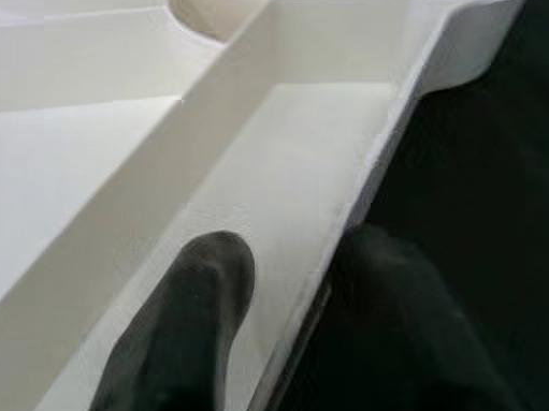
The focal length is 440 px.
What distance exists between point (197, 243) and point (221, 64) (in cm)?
9.1

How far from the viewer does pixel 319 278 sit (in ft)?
0.292

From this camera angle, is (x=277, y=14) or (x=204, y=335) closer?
(x=204, y=335)

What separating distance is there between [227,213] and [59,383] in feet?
0.228

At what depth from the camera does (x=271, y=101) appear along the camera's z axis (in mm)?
180

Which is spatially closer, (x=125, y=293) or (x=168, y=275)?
(x=168, y=275)

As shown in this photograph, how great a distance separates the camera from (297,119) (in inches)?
6.76

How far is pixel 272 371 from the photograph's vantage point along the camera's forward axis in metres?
0.080

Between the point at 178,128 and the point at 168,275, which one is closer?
the point at 168,275

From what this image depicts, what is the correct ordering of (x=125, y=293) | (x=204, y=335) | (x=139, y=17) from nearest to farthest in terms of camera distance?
(x=204, y=335), (x=125, y=293), (x=139, y=17)

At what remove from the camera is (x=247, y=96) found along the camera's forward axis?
171 millimetres

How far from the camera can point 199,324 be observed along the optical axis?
0.204 ft

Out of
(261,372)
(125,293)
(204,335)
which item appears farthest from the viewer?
(125,293)

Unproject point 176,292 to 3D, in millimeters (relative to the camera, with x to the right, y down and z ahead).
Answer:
(-15, 14, 67)

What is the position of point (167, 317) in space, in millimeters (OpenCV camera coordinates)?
(-16, 16, 63)

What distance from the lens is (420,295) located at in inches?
2.67

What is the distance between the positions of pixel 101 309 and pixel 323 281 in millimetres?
69

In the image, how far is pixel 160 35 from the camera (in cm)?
17.0

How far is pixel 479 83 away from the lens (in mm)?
203

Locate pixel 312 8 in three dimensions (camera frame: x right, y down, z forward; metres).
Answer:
(0.014, -0.075, 0.168)

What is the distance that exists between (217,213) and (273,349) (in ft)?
0.210

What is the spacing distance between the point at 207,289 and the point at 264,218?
7.3 centimetres

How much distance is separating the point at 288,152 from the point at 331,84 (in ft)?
0.137
